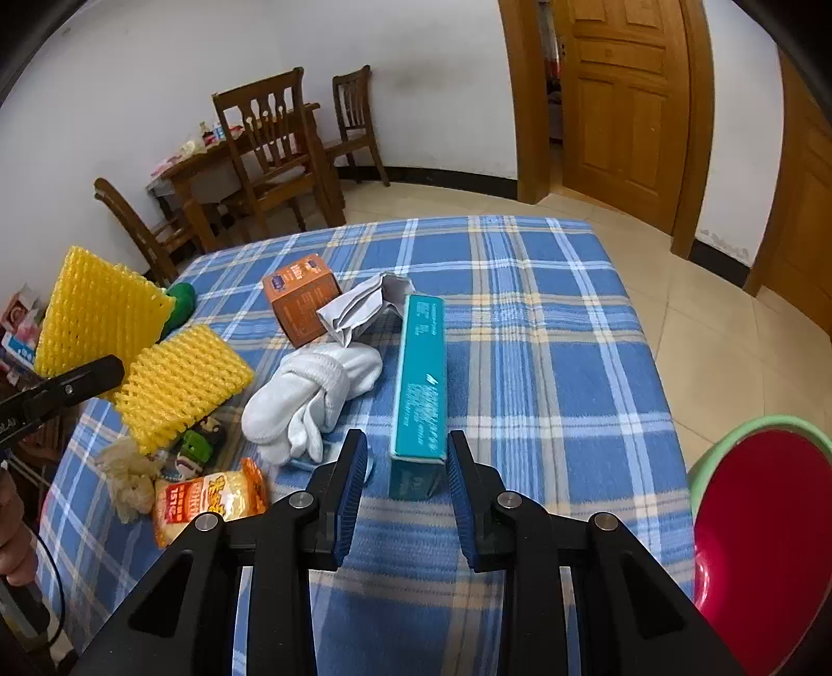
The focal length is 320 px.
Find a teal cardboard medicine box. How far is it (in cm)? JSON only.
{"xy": [420, 407], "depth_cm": 12.1}
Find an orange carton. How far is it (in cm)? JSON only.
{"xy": [301, 287], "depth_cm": 20.3}
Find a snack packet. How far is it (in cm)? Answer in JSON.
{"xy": [229, 494], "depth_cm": 13.3}
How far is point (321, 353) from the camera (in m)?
0.167
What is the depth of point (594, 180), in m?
1.435
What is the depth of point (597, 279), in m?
0.224
